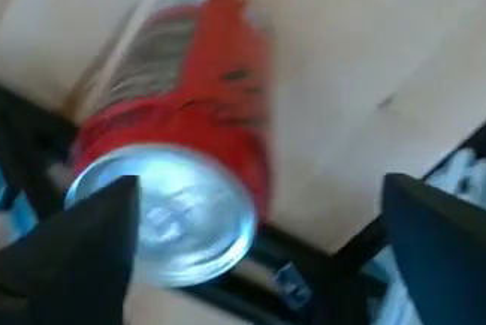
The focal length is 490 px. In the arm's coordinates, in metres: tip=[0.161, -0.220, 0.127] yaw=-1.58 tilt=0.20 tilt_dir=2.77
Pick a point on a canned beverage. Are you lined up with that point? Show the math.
Canned beverage: pixel (177, 129)
Where the gripper would land: (266, 3)
Offset right in the image ≈ -0.024 m
Offset up in the image ≈ 0.002 m
Image right, in the arm's axes = (cos(yaw), sin(yaw)) = (cos(-1.58), sin(-1.58)) = (-0.009, -1.000)
Image up, in the arm's axes = (-sin(yaw), cos(yaw)) = (1.000, -0.009)
Move = offset right × image right + offset up × image up = -0.024 × (-0.009, -1.000) + 0.002 × (1.000, -0.009) = (0.002, 0.024) m
New position = tip + move = (0.161, -0.220) + (0.002, 0.024) = (0.163, -0.196) m
Length of the move = √(0.002² + 0.024²) = 0.024 m
Lined up (within 0.02 m)? 0.024 ≥ 0.02, so no
